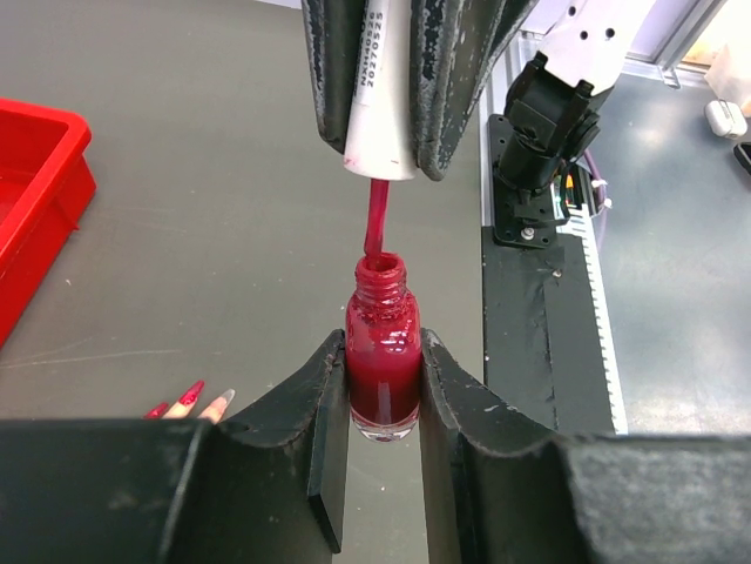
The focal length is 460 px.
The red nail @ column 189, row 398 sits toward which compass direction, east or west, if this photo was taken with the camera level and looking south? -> east
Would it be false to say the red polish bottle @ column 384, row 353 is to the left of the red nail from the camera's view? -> yes
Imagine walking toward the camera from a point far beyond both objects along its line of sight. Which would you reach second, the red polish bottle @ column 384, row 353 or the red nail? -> the red polish bottle
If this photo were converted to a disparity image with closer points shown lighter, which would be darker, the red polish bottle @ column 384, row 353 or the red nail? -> the red nail
